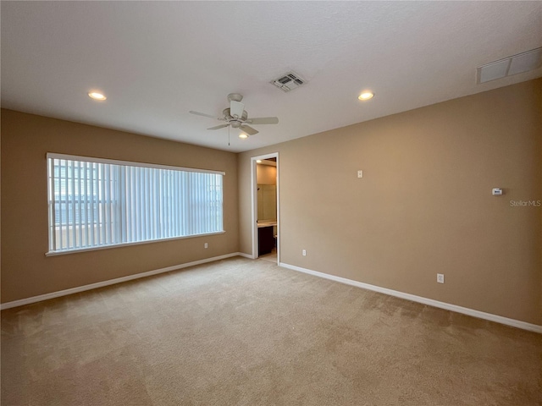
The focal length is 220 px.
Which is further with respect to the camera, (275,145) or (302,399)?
(275,145)

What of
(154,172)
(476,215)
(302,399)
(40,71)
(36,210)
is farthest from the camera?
(154,172)

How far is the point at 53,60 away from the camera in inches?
75.3

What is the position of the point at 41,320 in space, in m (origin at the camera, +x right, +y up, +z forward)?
(-2.73, -1.39, 2.62)

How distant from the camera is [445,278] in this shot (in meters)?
2.82

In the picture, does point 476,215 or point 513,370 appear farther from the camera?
point 476,215

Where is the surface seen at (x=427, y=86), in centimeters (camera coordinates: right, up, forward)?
(171, 128, 243)

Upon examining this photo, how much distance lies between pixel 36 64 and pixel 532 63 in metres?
4.47

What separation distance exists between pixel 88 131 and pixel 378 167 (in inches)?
181

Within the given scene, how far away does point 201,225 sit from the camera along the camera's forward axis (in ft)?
16.7

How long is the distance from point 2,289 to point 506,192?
20.5 ft

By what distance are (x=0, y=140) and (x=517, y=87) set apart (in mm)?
6177

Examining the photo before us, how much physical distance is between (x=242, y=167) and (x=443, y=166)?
4051 millimetres

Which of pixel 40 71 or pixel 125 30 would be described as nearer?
pixel 125 30

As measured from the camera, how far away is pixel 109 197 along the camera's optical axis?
12.3ft

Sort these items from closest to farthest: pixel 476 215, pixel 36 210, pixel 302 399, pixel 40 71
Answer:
pixel 302 399 → pixel 40 71 → pixel 476 215 → pixel 36 210

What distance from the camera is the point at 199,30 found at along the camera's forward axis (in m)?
1.59

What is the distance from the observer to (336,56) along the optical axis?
1886 millimetres

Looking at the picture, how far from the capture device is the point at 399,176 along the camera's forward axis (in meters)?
3.19

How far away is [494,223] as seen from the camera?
8.27ft

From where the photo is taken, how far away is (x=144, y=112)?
3.06 meters

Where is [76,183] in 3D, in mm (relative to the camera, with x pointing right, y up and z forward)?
(-3011, 308, 3430)

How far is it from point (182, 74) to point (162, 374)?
8.77 feet
